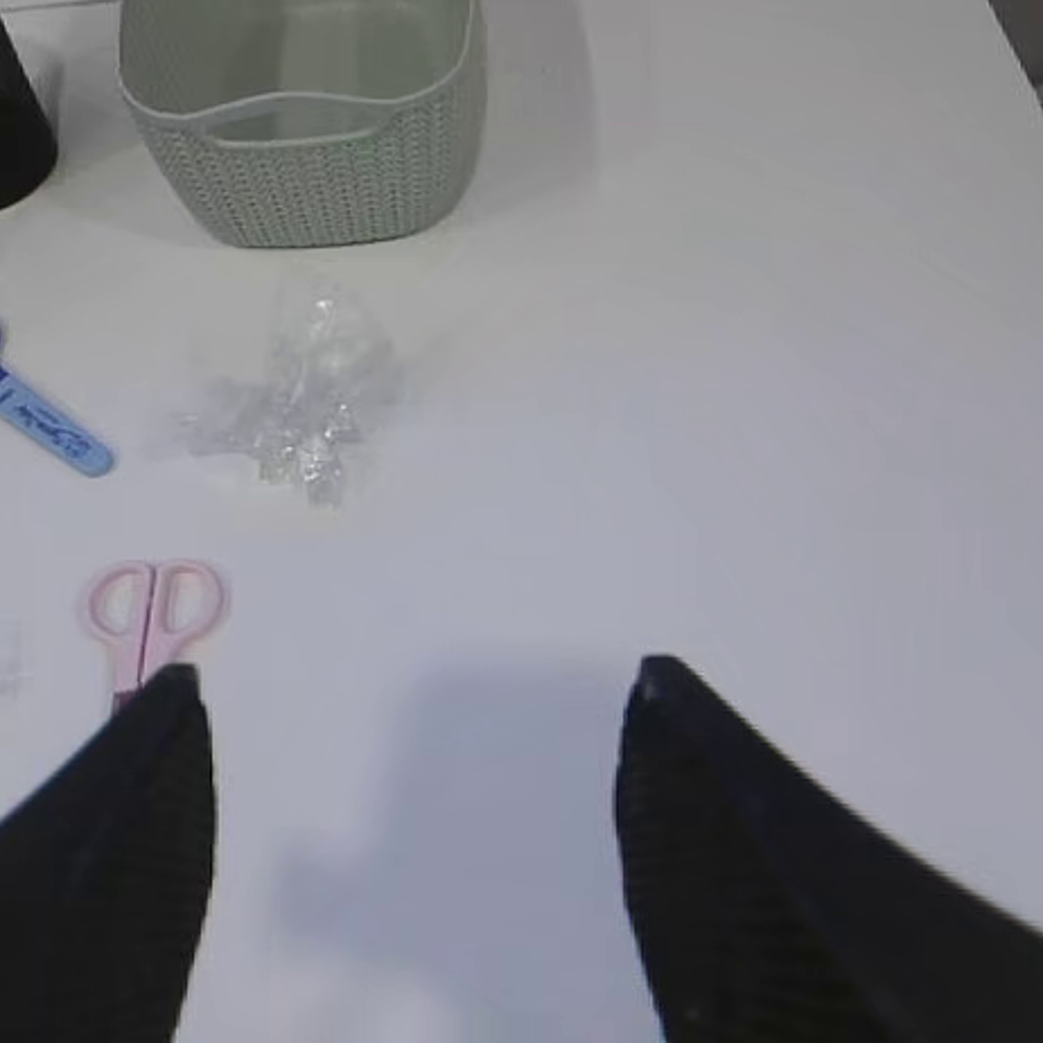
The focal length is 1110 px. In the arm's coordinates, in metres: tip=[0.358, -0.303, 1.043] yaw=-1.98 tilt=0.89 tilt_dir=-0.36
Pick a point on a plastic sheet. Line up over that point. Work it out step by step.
Plastic sheet: at (287, 407)
Spot straight below the gripper: (453, 909)
Gap right in the picture: about -0.065 m
Gap up in the picture: about 0.205 m
Picture right, in the arm's axes = (cos(yaw), sin(yaw)) = (cos(-1.98), sin(-1.98)) = (-0.398, -0.917)
Picture up, in the arm's axes = (-sin(yaw), cos(yaw)) = (0.917, -0.398)
Move = gap right * picture right + gap up * picture up = -0.065 * (-0.398, -0.917) + 0.205 * (0.917, -0.398) = (0.214, -0.022) m
New position = tip + move = (0.358, -0.303) + (0.214, -0.022) = (0.572, -0.325) m
Length of the move = sqrt(0.214^2 + (-0.022)^2) = 0.215 m
Lined up to begin with (within 0.02 m)? 0.215 >= 0.02, so no
